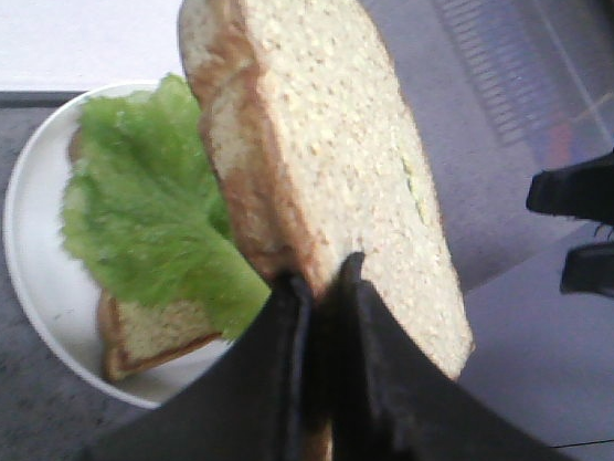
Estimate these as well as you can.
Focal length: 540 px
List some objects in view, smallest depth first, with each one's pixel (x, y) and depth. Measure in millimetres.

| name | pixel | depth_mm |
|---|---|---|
| white plate | [55, 292] | 255 |
| green lettuce leaf | [144, 209] | 273 |

